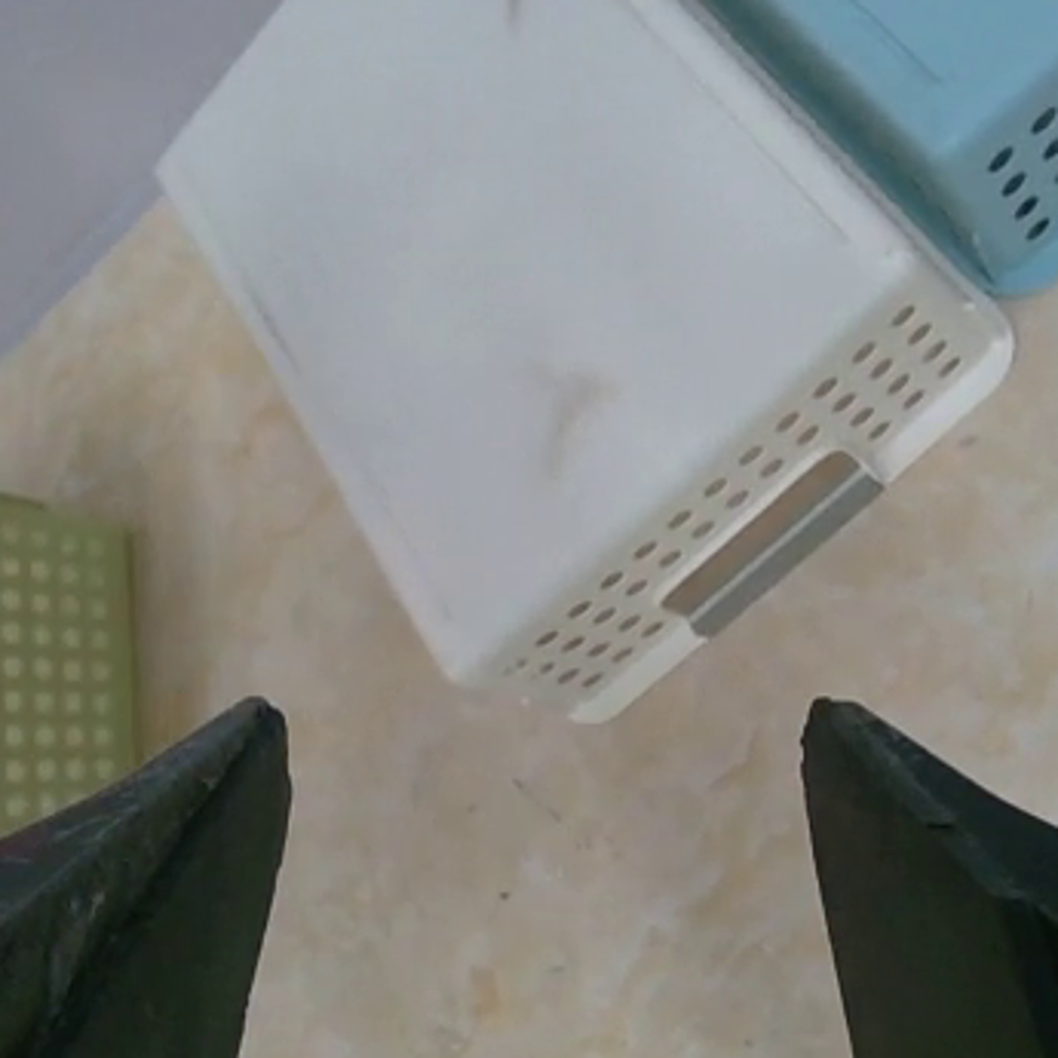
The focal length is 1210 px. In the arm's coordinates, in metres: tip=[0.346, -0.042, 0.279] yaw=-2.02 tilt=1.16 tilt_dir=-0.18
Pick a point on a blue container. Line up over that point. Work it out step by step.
Blue container: pixel (1022, 7)
Going straight down, the gripper lands at: (1006, 775)
Gap right in the picture ≈ 0.038 m
Gap up in the picture ≈ 0.195 m
Picture right, in the arm's axes = (cos(yaw), sin(yaw)) = (cos(-2.02), sin(-2.02)) = (-0.434, -0.901)
Picture up, in the arm's axes = (-sin(yaw), cos(yaw)) = (0.901, -0.434)
Move = gap right × picture right + gap up × picture up = 0.038 × (-0.434, -0.901) + 0.195 × (0.901, -0.434) = (0.159, -0.119) m
Goal = tip + move = (0.346, -0.042) + (0.159, -0.119) = (0.505, -0.161) m
Length of the move = √(0.159² + (-0.119)²) = 0.199 m
Lined up before the move (within 0.02 m)? 0.199 ≥ 0.02, so no
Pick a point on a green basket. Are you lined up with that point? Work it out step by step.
Green basket: pixel (7, 593)
Going straight down, the gripper lands at: (1006, 775)
Gap right in the picture ≈ -0.393 m
Gap up in the picture ≈ 0.079 m
Picture right, in the arm's axes = (cos(yaw), sin(yaw)) = (cos(-2.02), sin(-2.02)) = (-0.434, -0.901)
Picture up, in the arm's axes = (-sin(yaw), cos(yaw)) = (0.901, -0.434)
Move = gap right × picture right + gap up × picture up = -0.393 × (-0.434, -0.901) + 0.079 × (0.901, -0.434) = (0.242, 0.320) m
Goal = tip + move = (0.346, -0.042) + (0.242, 0.320) = (0.588, 0.278) m
Length of the move = √(0.242² + 0.320²) = 0.401 m
Lined up (within 0.02 m)? 0.401 ≥ 0.02, so no
